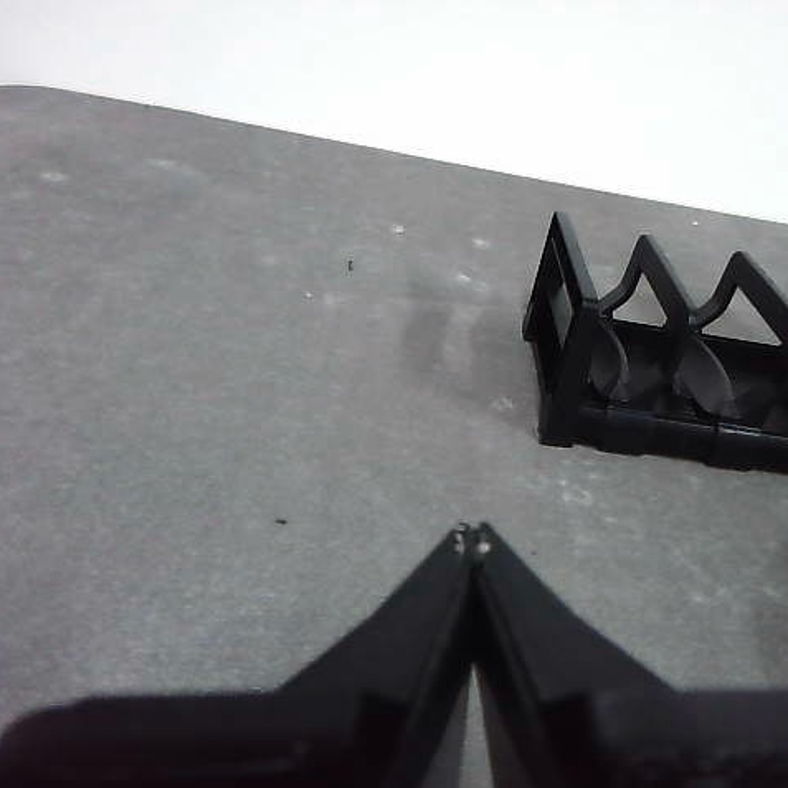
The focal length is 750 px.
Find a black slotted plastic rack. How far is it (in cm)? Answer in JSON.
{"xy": [674, 389], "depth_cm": 41.1}
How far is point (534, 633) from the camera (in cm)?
9.0
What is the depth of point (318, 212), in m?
0.553
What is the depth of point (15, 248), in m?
0.421
